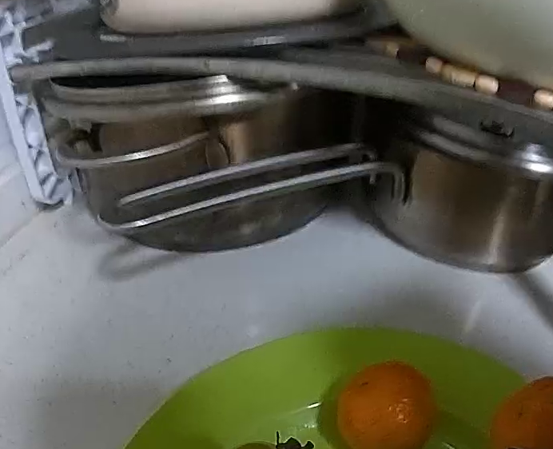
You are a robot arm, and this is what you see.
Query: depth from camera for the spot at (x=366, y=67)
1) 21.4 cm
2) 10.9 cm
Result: 1)
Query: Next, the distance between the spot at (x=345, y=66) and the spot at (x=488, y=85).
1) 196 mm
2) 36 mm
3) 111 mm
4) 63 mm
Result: 4)
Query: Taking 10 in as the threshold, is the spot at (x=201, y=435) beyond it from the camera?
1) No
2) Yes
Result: 1)
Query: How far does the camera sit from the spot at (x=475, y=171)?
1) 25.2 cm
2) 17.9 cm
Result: 1)
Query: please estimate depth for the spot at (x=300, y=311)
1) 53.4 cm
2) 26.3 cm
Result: 2)
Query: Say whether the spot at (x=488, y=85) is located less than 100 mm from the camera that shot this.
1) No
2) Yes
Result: 1)
